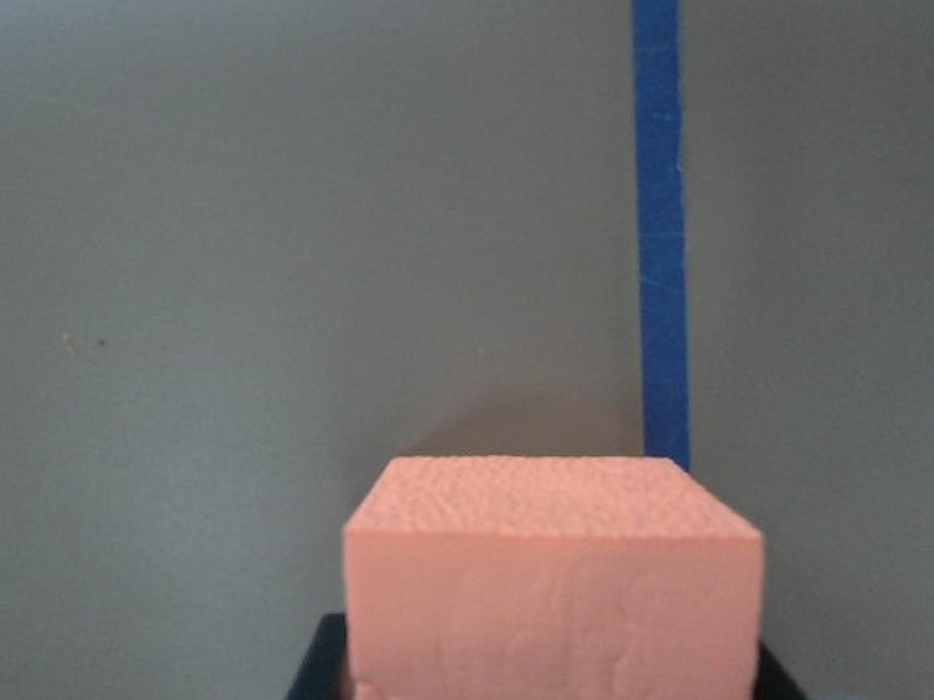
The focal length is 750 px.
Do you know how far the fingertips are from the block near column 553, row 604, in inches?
2.3
